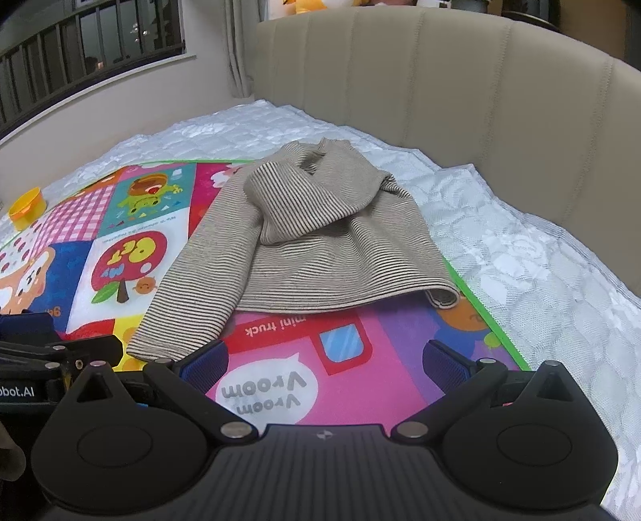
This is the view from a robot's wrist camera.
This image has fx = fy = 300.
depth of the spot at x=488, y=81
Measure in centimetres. 38.4 centimeters
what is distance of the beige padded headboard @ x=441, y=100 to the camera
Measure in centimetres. 47.9 centimeters
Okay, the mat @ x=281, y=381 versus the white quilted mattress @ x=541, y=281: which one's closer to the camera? The mat
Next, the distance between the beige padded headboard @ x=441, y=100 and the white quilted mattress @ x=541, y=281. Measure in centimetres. 38.1 centimeters
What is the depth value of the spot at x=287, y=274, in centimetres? 33.2 centimeters
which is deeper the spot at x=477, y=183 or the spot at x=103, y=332 The spot at x=477, y=183
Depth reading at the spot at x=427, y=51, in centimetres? 44.3 centimeters
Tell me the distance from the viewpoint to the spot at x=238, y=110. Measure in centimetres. 88.5 centimeters
